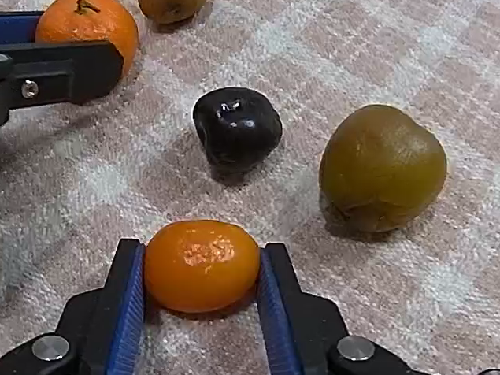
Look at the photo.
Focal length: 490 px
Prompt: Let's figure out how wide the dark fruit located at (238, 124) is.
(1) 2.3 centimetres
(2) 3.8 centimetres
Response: (1) 2.3 centimetres

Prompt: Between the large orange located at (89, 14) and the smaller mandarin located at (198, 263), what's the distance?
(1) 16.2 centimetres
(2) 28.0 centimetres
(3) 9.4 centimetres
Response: (3) 9.4 centimetres

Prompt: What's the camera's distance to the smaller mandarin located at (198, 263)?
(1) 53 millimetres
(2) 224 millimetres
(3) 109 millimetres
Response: (3) 109 millimetres

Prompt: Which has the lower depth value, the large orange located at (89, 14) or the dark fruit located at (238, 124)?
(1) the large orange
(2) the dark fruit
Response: (2) the dark fruit

